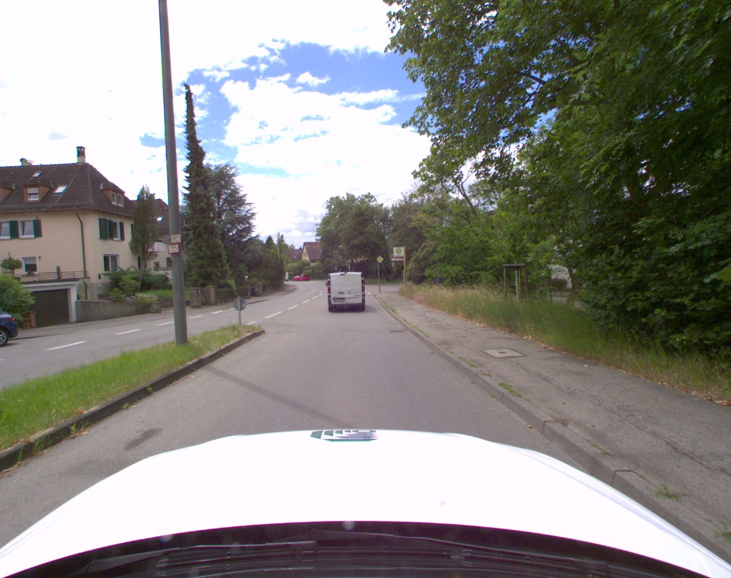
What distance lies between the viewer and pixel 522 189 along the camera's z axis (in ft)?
35.4

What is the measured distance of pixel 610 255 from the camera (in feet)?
24.7

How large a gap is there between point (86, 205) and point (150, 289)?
9125 millimetres

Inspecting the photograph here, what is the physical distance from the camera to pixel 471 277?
2051 cm

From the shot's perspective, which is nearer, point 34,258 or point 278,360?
point 278,360

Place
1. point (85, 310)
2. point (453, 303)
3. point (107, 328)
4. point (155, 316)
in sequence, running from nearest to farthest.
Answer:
point (453, 303) < point (107, 328) < point (155, 316) < point (85, 310)

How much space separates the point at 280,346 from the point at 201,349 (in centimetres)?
204

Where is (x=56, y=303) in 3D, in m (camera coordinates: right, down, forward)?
(-18.53, 0.88, 22.74)

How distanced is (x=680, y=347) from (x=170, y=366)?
747cm

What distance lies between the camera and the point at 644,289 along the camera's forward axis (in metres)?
6.28

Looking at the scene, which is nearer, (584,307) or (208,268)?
(584,307)

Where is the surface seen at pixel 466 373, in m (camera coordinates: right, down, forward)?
(1.55, 1.30, 6.50)

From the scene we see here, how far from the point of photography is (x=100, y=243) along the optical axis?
2995 centimetres

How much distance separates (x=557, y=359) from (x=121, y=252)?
3594cm

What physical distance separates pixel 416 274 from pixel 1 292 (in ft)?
76.0

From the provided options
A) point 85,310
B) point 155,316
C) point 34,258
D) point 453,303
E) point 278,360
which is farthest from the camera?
point 34,258

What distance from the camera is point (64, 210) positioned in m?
28.3

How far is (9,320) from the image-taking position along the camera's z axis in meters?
12.8

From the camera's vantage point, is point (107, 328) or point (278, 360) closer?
point (278, 360)

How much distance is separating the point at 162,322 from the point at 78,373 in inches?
507

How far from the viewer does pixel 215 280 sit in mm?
31772

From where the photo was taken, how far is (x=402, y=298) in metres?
25.9

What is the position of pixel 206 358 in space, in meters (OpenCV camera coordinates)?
(-3.12, 1.32, 7.64)
